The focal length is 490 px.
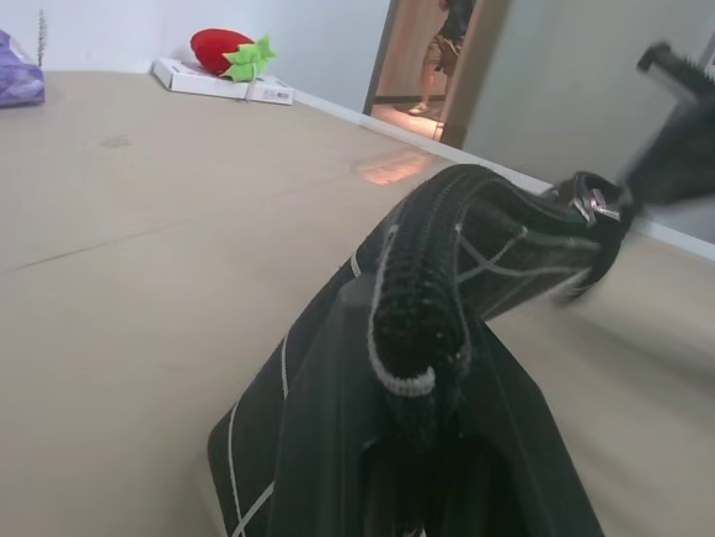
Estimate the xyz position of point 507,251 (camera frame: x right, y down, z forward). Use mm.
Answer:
(32, -4, 105)

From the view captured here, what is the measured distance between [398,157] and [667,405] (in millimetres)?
444

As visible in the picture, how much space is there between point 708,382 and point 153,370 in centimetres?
31.5

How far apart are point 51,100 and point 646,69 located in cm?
51.5

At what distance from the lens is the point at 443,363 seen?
0.202 feet

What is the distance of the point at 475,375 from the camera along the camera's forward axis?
0.067 m

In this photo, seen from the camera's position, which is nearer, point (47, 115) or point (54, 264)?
point (54, 264)

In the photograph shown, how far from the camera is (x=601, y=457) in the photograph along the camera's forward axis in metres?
0.212

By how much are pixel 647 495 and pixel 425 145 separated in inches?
23.92

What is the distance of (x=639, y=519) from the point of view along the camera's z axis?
0.187 m

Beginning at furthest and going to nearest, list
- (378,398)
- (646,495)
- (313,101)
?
(313,101) → (646,495) → (378,398)

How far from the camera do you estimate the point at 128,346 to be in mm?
201

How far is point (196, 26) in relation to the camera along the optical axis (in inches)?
28.45

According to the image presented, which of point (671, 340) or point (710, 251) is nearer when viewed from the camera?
point (671, 340)

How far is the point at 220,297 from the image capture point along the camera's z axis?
25.0 cm

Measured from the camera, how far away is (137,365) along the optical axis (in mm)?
192

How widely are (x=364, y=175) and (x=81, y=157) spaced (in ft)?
0.856

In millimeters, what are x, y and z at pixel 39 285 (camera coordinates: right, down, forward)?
(-151, 8, 224)

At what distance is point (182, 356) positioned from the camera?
20.2 centimetres

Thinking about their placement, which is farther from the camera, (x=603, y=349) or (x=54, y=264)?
(x=603, y=349)

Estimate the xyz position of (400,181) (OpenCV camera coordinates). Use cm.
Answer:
(4.6, -9.3, 52.1)

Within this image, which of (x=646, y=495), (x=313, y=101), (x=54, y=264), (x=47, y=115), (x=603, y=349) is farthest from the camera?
(x=313, y=101)

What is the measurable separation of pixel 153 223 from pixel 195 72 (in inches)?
17.56
